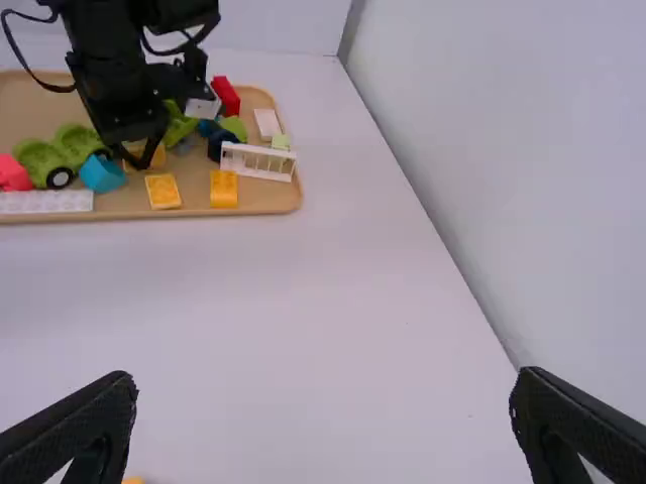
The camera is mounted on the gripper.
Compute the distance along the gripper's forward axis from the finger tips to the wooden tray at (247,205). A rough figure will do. The wooden tray at (247,205): 40 centimetres.
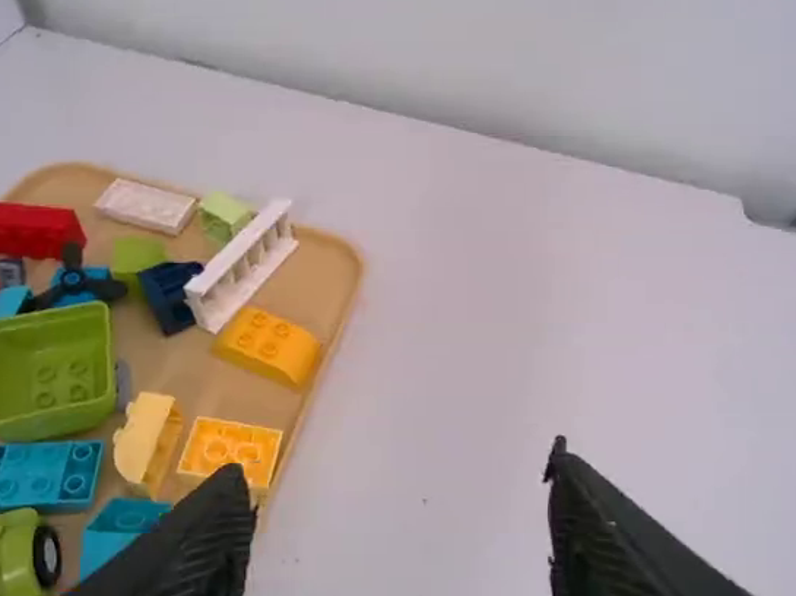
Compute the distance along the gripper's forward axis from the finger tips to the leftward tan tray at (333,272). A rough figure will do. The leftward tan tray at (333,272): 30 centimetres.
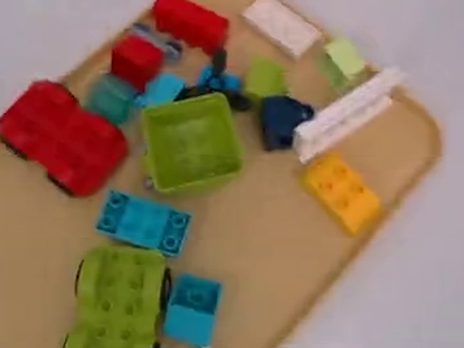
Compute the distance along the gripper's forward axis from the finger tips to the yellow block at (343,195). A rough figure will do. The yellow block at (343,195): 24 centimetres.
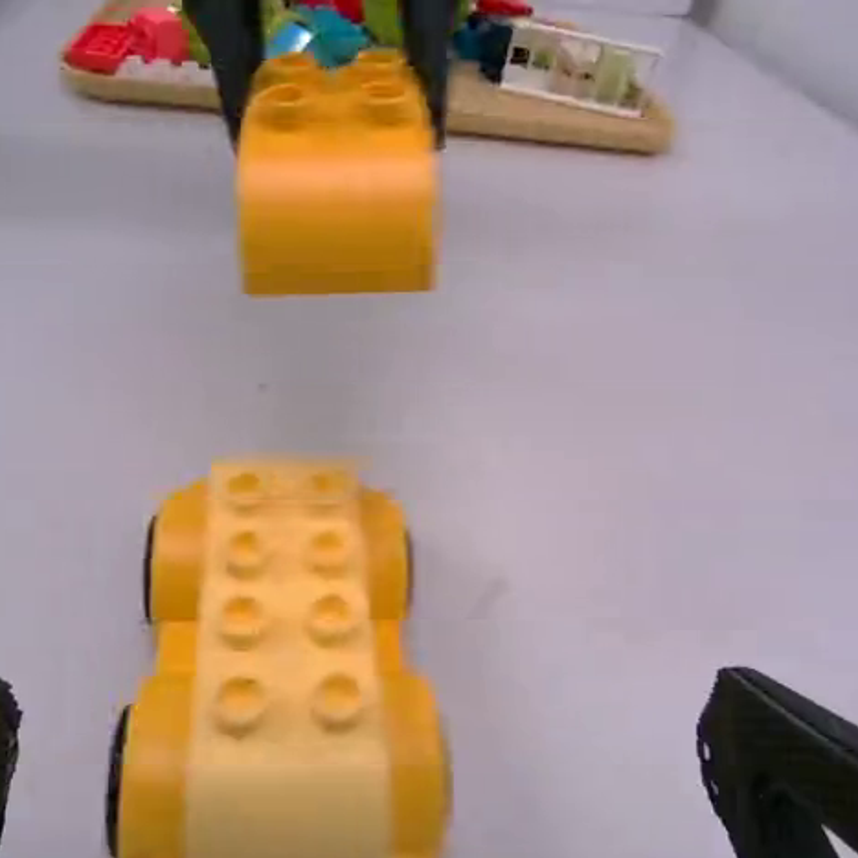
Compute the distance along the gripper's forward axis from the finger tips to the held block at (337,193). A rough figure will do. The held block at (337,193): 5 centimetres.
